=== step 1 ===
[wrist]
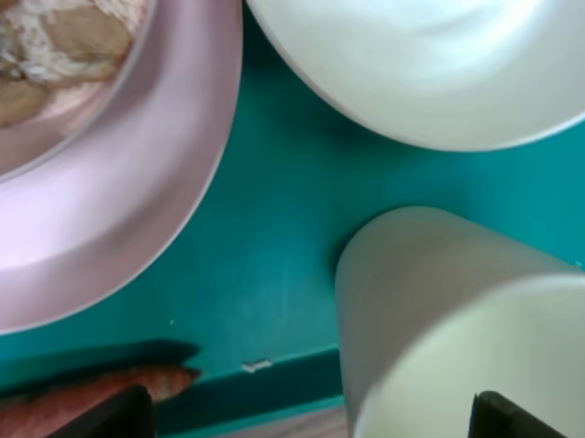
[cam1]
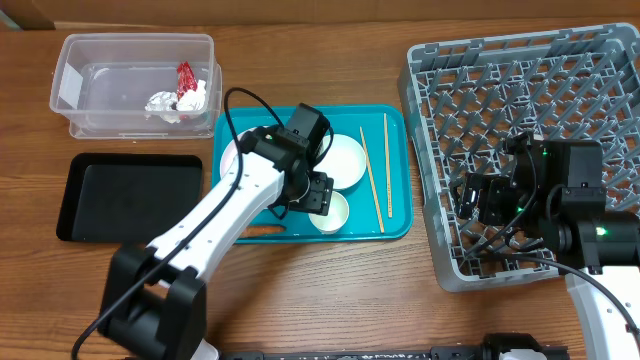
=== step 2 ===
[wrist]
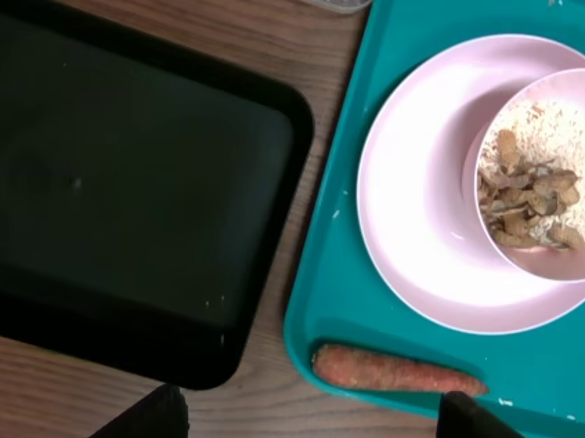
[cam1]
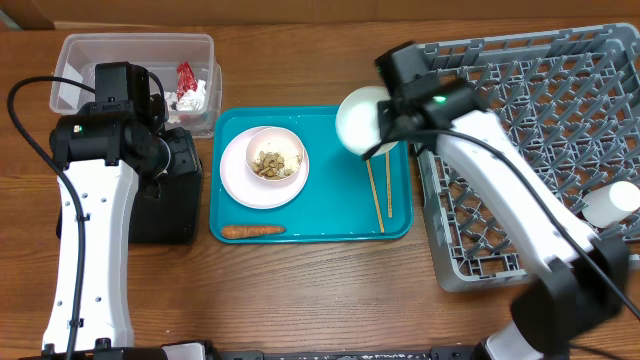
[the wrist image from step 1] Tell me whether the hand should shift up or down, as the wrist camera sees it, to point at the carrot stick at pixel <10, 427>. down
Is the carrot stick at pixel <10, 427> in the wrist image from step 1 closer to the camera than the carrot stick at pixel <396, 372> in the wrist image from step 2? yes
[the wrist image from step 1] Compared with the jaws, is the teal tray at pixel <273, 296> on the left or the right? left
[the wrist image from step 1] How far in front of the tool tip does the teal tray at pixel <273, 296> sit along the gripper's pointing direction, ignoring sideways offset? 77mm
